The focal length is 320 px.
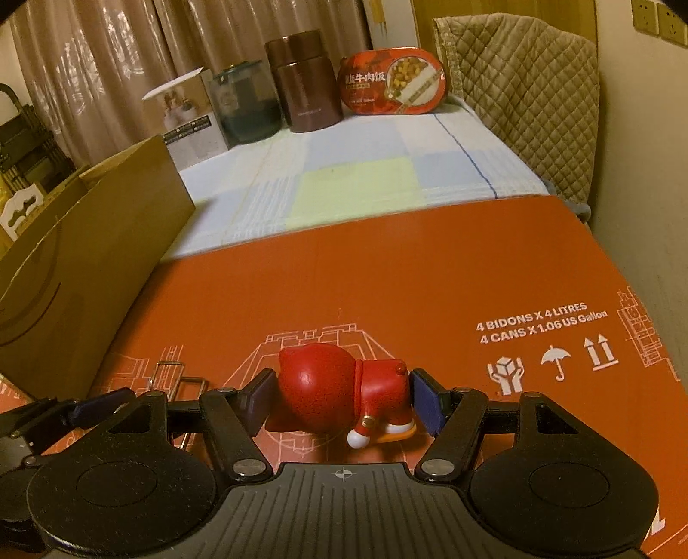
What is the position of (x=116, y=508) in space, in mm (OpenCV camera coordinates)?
(-39, 36, 35)

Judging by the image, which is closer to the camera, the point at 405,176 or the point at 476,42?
the point at 405,176

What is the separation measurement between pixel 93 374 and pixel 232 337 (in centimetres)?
16.4

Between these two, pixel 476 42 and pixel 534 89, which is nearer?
pixel 476 42

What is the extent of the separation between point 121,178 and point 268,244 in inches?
7.54

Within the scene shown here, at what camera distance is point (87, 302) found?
0.793 ft

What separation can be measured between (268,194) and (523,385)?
36.2 cm

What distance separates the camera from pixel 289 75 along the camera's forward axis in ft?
1.524

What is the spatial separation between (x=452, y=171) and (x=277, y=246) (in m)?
0.221

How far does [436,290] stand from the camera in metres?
0.235

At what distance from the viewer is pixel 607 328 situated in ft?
0.570

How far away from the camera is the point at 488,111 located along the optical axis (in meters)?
0.536

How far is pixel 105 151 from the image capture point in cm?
130.6

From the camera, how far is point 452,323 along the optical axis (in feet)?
0.698

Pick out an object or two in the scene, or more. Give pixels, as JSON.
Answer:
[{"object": "wire hook", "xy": [180, 382]}]

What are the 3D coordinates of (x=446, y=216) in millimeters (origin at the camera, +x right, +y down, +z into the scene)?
(100, -78, 292)

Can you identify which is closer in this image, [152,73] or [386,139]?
[386,139]

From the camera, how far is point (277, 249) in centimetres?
31.2
